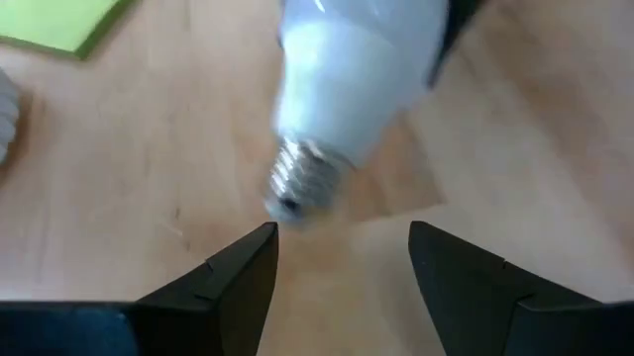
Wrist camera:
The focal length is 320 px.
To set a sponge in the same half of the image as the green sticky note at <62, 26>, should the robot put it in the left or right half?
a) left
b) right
a) left

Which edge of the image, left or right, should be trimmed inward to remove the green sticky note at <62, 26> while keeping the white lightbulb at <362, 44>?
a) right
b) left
b) left

